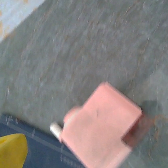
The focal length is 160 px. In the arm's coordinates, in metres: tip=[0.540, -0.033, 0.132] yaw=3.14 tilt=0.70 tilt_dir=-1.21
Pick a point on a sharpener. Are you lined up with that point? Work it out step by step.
Sharpener: pixel (100, 142)
Spot straight below the gripper: (122, 132)
Gap right in the picture ≈ -0.021 m
Gap up in the picture ≈ -0.010 m
Picture right, in the arm's axes = (cos(yaw), sin(yaw)) = (cos(3.14), sin(3.14)) = (-1.000, 0.002)
Picture up, in the arm's axes = (-sin(yaw), cos(yaw)) = (-0.002, -1.000)
Move = gap right * picture right + gap up * picture up = -0.021 * (-1.000, 0.002) + (-0.010) * (-0.002, -1.000) = (0.021, 0.010) m
Target = tip + move = (0.540, -0.033) + (0.021, 0.010) = (0.561, -0.023) m
Distance to move = sqrt(0.021^2 + 0.010^2) = 0.023 m
Lined up (within 0.02 m)? 0.023 >= 0.02, so no
